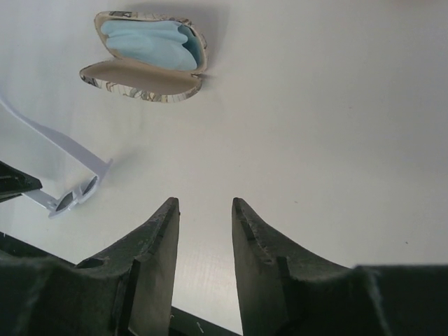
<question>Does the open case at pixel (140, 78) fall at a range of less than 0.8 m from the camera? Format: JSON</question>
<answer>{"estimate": true}</answer>
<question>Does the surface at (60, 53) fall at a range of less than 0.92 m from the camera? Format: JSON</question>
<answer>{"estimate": true}</answer>
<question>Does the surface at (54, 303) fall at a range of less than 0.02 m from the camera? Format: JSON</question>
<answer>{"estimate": false}</answer>
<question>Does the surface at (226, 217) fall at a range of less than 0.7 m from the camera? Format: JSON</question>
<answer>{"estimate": true}</answer>
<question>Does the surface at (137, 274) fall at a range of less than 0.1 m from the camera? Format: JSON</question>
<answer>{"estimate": true}</answer>
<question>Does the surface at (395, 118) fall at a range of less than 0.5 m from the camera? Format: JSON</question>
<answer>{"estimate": true}</answer>
